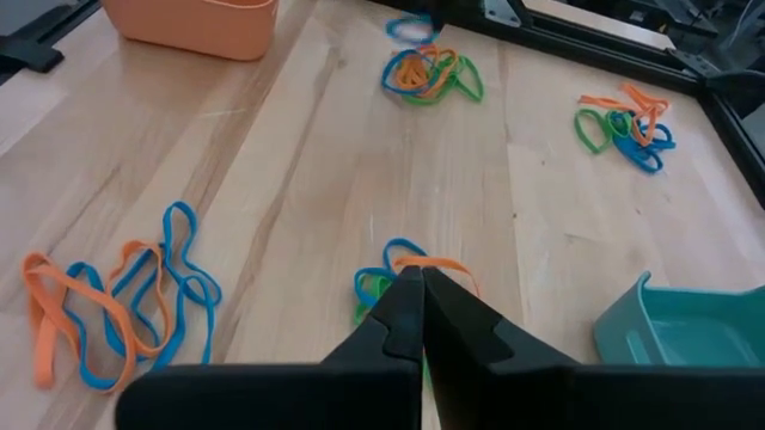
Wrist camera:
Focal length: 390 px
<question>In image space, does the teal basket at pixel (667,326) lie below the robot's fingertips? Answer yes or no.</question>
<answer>yes</answer>
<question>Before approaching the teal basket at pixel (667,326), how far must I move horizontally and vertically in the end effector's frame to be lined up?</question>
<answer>right by 206 mm and down by 126 mm</answer>
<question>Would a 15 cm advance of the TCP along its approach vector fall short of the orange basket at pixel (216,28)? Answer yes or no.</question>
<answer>yes</answer>
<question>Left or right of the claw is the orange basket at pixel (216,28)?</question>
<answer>left</answer>
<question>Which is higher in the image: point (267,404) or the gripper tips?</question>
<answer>the gripper tips</answer>
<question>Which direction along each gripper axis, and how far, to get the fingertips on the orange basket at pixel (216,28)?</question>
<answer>left by 157 mm, up by 92 mm and forward by 276 mm</answer>
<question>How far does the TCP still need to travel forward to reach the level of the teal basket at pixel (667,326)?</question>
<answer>150 mm</answer>
